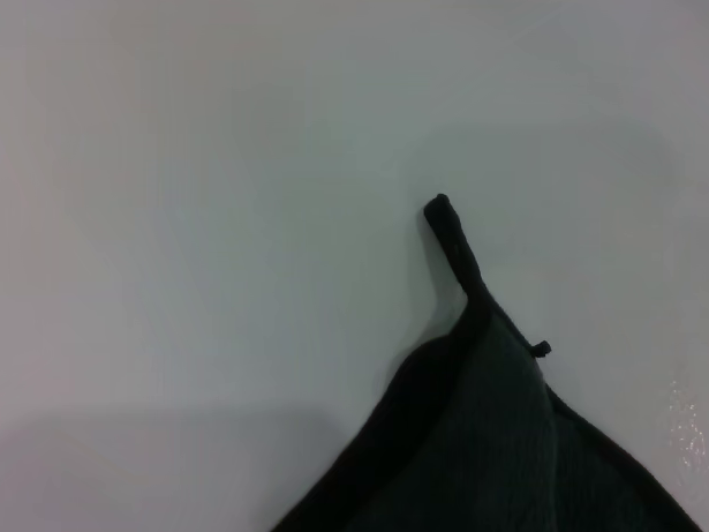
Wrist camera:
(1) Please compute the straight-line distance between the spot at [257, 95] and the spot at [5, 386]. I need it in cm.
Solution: 13.2 cm
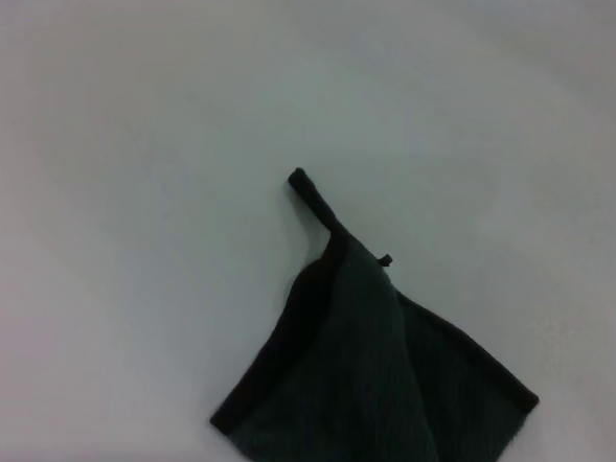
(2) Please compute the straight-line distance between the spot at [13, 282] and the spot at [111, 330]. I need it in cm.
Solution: 4.6 cm
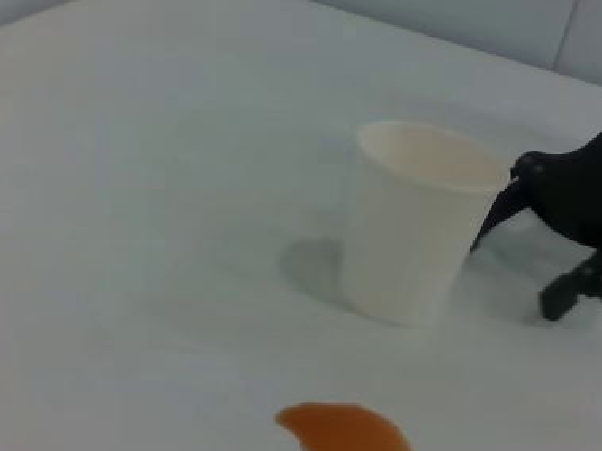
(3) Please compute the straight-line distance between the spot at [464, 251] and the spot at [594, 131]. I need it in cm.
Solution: 37.4 cm
